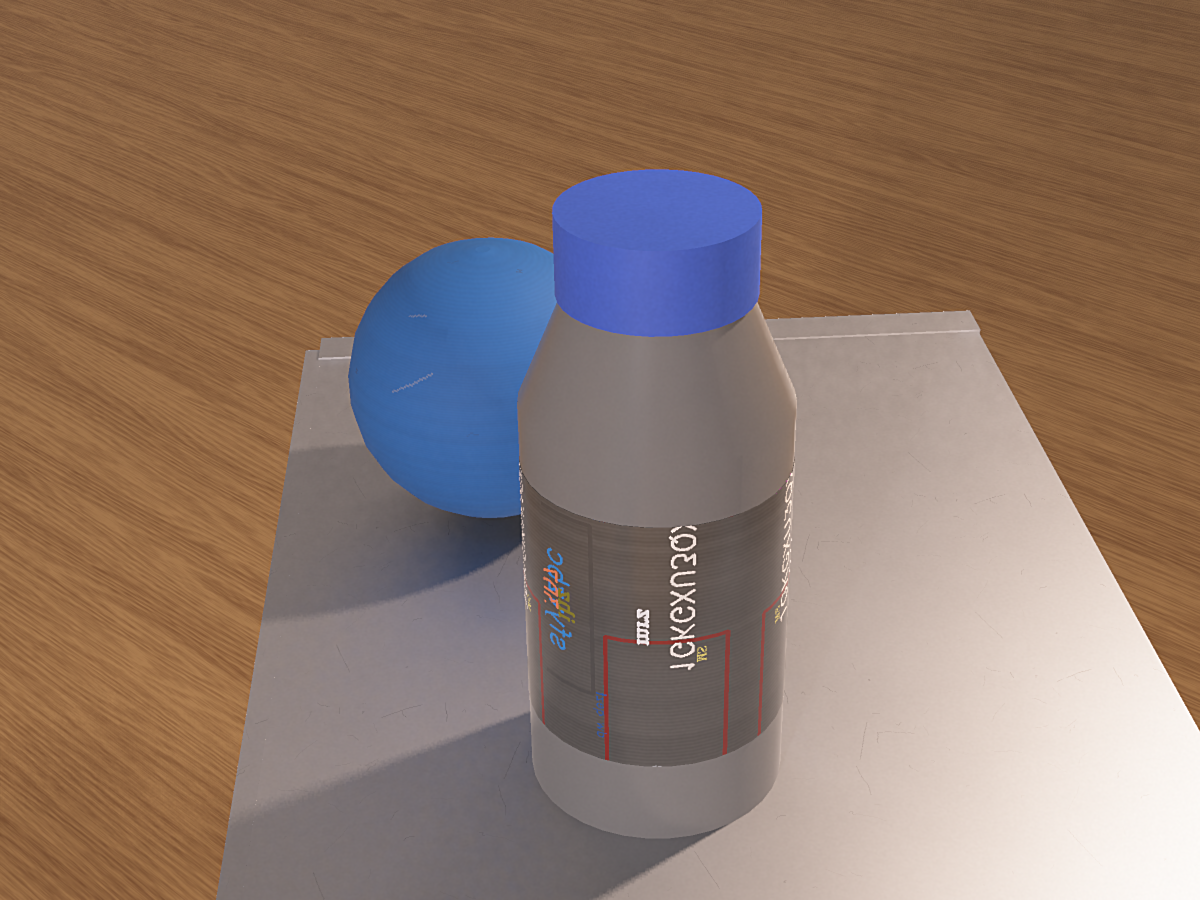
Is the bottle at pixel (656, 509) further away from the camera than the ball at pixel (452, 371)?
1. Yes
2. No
2

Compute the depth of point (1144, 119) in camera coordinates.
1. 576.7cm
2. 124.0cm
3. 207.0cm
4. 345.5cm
3

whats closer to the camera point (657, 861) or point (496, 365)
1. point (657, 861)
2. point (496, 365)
1

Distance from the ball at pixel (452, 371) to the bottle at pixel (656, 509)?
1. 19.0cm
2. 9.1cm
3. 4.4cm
2

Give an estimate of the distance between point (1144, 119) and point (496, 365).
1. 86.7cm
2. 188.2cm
2

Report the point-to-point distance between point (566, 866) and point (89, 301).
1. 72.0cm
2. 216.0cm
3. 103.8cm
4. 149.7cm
4

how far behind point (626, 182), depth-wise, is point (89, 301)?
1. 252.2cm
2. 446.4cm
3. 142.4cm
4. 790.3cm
3

